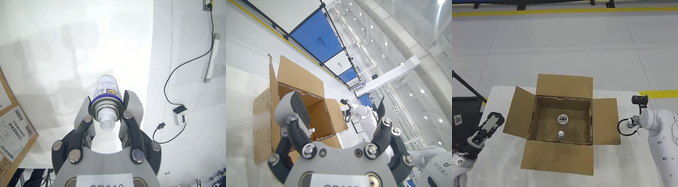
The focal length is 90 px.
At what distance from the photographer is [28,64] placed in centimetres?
17.5

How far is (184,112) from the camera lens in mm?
925

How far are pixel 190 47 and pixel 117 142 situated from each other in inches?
39.44

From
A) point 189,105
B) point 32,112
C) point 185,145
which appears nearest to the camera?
point 32,112

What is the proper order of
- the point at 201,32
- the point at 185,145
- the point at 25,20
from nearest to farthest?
the point at 25,20
the point at 201,32
the point at 185,145

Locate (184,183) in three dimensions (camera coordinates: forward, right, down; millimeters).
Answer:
(1978, 1871, 2342)

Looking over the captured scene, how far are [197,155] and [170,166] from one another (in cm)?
58.0

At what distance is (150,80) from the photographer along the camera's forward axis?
0.813 meters

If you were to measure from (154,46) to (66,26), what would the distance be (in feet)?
2.461

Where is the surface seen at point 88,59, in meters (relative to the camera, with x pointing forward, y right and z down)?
(0.185, -0.053, -0.073)

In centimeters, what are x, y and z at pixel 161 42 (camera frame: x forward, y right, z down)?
(69.3, 40.9, -42.3)

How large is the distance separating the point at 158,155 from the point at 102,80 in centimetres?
12.3

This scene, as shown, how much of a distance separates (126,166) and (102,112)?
0.183 ft

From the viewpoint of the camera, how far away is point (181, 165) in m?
1.564

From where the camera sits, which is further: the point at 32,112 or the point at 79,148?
the point at 32,112

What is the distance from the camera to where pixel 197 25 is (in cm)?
65.6

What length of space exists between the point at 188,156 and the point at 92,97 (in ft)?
7.182

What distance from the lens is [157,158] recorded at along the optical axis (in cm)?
6.4

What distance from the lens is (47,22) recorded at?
0.486ft

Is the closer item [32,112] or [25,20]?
[25,20]

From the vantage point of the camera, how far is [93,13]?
0.150 metres

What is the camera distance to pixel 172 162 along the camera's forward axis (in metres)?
1.459

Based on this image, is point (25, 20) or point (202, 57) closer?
point (25, 20)
